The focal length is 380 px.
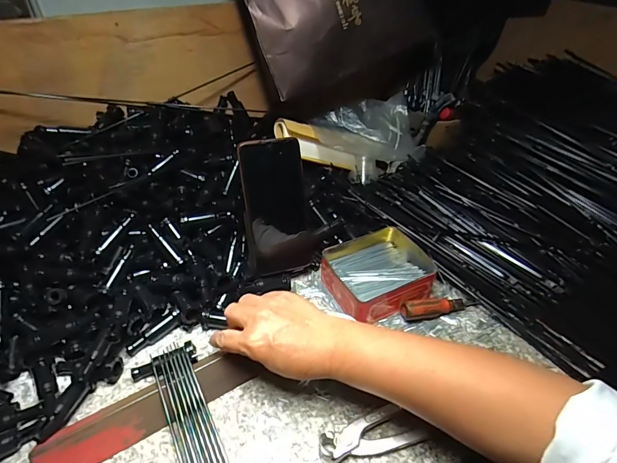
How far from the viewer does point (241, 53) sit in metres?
0.633

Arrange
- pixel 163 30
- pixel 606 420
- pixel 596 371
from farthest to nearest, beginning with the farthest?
pixel 163 30, pixel 596 371, pixel 606 420

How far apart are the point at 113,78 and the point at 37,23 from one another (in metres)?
0.104

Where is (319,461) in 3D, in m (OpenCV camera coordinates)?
(0.010, 0.209, 0.342)

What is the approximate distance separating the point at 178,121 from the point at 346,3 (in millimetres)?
304

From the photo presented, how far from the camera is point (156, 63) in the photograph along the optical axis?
0.585 metres

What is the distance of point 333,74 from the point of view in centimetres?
59.9

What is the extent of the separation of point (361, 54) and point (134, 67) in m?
0.345

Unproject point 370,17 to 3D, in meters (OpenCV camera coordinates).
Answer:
(0.095, -0.326, 0.576)

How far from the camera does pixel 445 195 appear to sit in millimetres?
548

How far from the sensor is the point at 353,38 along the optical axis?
22.84 inches

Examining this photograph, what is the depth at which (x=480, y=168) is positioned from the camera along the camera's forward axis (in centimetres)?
56.3

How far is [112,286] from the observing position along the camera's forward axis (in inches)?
17.05

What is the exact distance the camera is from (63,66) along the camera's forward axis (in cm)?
52.9

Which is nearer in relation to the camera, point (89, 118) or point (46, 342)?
point (46, 342)

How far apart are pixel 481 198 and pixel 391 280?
7.16 inches

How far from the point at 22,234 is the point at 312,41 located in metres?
0.465

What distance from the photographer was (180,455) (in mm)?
332

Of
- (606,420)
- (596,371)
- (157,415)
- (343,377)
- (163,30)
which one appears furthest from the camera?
(163,30)

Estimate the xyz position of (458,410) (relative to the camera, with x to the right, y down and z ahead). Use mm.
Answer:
(115, 138, 289)

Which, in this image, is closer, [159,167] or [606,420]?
[606,420]

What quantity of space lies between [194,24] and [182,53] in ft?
0.161

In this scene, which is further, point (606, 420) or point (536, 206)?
point (536, 206)
